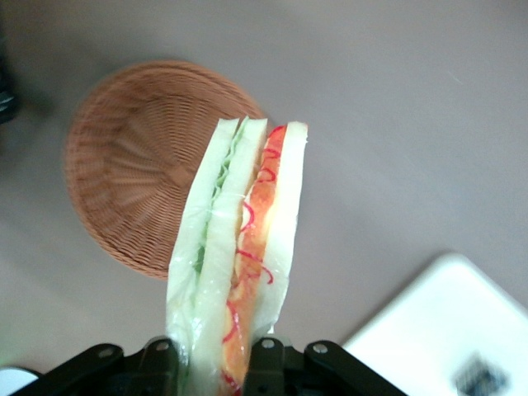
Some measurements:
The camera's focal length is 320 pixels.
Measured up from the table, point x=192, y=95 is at 1.7 cm.
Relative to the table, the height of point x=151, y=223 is 1.6 cm.
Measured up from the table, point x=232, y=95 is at 3.4 cm.
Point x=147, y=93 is 2.7 cm above the table.
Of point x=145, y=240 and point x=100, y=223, point x=100, y=223 is higher.
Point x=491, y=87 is 0.0 cm above the table.
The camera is 45.5 cm above the table.
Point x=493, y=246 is 0.0 cm above the table.
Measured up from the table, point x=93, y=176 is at 4.0 cm.
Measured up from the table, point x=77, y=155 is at 5.2 cm.
